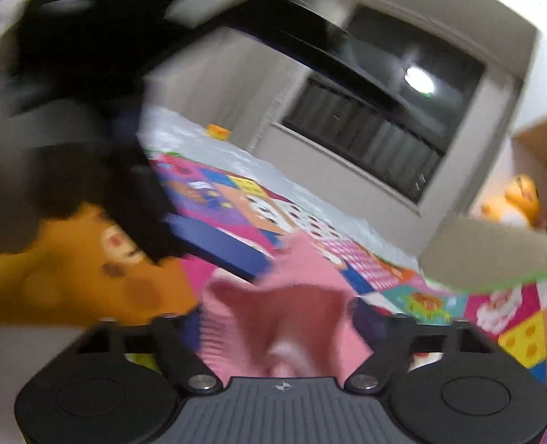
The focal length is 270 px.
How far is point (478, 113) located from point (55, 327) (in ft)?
8.14

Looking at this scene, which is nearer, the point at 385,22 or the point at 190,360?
the point at 190,360

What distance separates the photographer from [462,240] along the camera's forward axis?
2.687ft

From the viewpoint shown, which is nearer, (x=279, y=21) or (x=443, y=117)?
(x=279, y=21)

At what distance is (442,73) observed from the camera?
70.34 inches

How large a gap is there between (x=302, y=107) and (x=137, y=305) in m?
2.42

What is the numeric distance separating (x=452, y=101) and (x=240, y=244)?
8.081ft

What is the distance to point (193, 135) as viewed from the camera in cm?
114.5

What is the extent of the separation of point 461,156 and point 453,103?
513 mm

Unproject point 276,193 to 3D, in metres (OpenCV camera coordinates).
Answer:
(0.008, -0.088, 0.837)

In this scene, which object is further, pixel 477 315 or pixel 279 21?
pixel 477 315

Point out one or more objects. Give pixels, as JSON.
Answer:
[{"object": "pink garment", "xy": [280, 319]}]

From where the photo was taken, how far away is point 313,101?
7.482 ft

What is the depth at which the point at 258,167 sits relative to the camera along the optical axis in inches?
46.69

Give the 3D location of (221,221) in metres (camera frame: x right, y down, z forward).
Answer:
(-0.084, -0.002, 0.442)

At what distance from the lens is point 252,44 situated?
82.61 inches

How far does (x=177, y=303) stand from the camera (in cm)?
22.6

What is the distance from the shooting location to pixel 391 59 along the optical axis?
1954 millimetres
